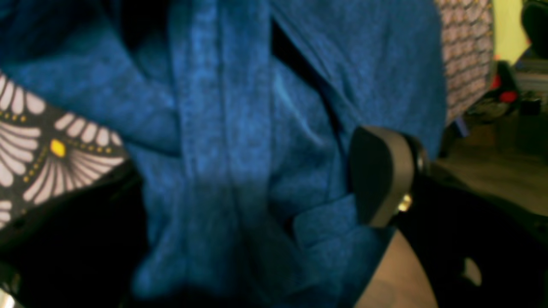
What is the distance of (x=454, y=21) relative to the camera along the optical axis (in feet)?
0.84

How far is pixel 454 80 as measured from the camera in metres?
0.27

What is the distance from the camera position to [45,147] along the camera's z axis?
8.2 cm

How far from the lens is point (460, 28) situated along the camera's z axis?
0.868 feet

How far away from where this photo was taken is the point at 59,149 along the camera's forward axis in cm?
8.4
